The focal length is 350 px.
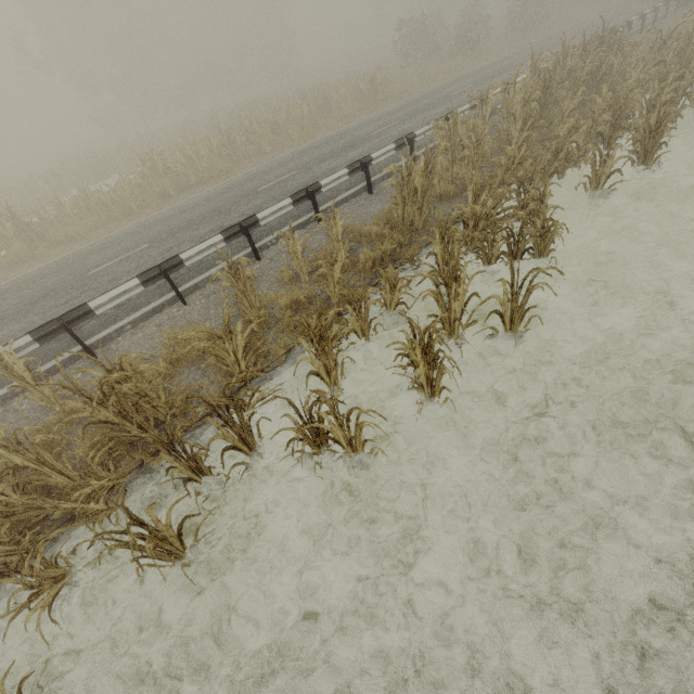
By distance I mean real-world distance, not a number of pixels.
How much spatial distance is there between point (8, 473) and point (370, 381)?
4738mm

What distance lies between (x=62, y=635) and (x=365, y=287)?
648 centimetres

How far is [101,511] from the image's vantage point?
4.14 m

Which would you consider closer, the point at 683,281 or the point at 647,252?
the point at 683,281

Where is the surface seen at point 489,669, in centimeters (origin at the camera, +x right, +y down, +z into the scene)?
(126, 284, 306)

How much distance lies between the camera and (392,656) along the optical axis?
3264mm

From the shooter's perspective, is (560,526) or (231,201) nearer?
(560,526)

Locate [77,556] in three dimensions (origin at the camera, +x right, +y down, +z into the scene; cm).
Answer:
(-340, 265, 438)

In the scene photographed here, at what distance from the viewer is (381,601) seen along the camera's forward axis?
3.59m

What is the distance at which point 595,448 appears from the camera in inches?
167

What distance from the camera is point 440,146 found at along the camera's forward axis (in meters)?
6.68

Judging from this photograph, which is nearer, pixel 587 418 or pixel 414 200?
pixel 587 418

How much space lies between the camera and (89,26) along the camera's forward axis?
3094cm

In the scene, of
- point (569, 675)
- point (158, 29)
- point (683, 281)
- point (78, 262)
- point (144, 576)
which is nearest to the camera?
point (569, 675)

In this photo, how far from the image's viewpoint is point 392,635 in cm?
337

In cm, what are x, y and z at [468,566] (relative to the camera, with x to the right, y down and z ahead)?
(128, 231, 365)

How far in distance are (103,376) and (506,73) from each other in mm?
22982

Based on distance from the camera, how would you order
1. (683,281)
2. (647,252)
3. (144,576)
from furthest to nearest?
(647,252) → (683,281) → (144,576)

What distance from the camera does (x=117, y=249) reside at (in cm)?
1063

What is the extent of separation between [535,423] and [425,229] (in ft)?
16.1

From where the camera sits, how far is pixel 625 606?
10.4 ft
